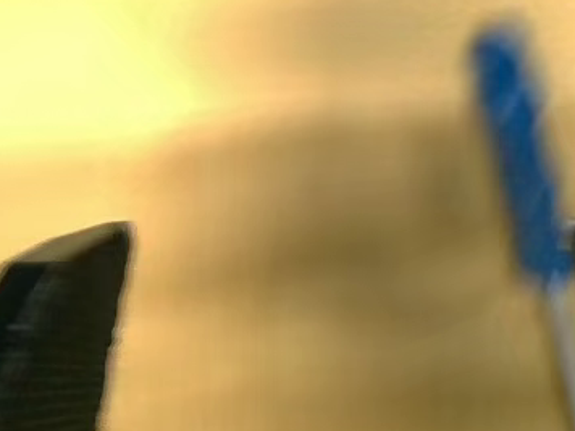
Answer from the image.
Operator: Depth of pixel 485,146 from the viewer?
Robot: Around 22cm.
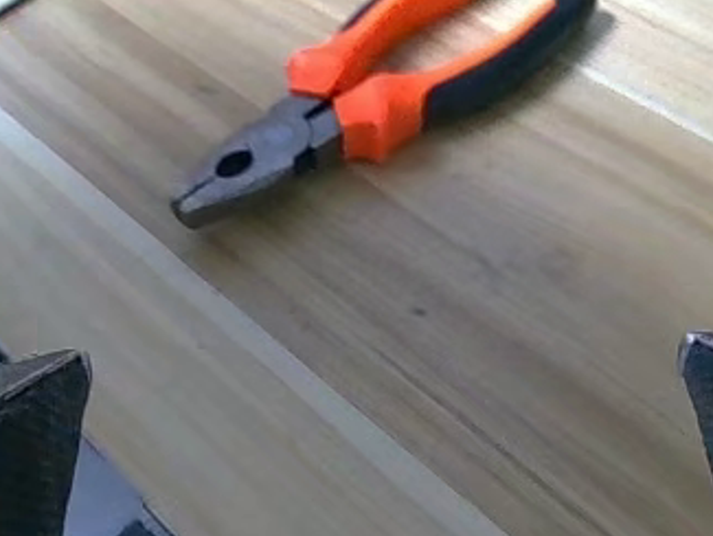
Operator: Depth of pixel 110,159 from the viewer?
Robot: Around 27cm.
